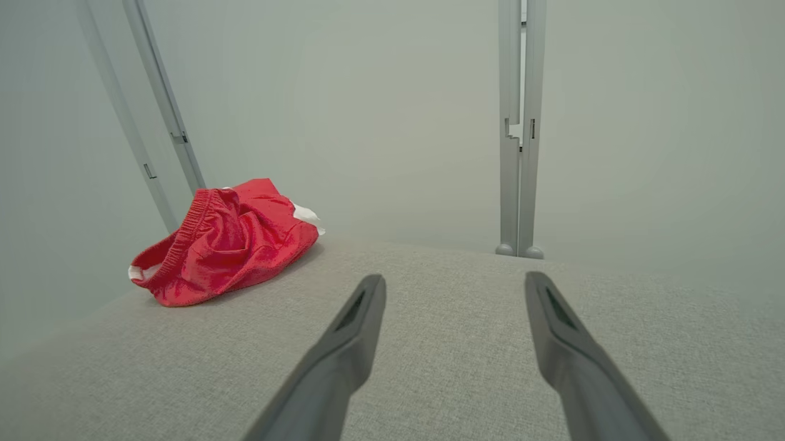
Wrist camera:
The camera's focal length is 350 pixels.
Prompt: Across, is the red cloth bigger than 6 cm? Write 1 for yes and 0 for no.
Response: 1

Prompt: how long is the red cloth
Answer in centimeters.
Response: Approx. 22.0 cm

Prompt: What depth does the camera see the red cloth at (centimeters)?
Response: Approx. 43.2 cm

